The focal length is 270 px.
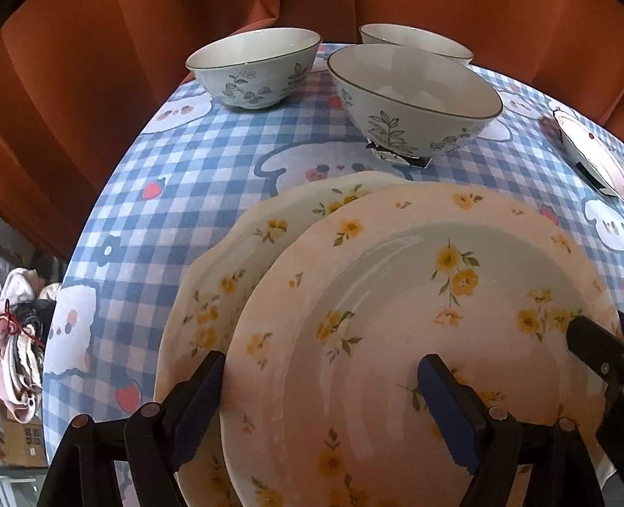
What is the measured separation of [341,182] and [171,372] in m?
0.124

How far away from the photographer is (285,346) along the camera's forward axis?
98 mm

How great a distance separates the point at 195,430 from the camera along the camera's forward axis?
0.231 ft

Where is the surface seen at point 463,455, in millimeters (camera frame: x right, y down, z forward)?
(45, 59, 55)

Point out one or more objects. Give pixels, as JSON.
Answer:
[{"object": "red motif", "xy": [591, 136]}, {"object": "black stand", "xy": [402, 157]}]

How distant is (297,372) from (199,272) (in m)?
0.062

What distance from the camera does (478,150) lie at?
0.212 meters

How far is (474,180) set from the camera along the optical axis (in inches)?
7.57

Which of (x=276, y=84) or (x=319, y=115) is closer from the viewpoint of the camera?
(x=276, y=84)

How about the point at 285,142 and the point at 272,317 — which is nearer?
the point at 272,317

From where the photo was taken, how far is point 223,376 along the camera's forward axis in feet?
0.310

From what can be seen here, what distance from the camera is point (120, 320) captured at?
0.145m

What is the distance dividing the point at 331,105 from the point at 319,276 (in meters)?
0.207

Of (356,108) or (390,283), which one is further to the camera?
(356,108)

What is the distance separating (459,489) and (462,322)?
8.4 cm

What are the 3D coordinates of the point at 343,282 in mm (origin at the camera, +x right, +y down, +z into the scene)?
(13, 12, 112)

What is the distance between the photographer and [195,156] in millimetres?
215

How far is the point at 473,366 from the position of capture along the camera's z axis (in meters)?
0.109
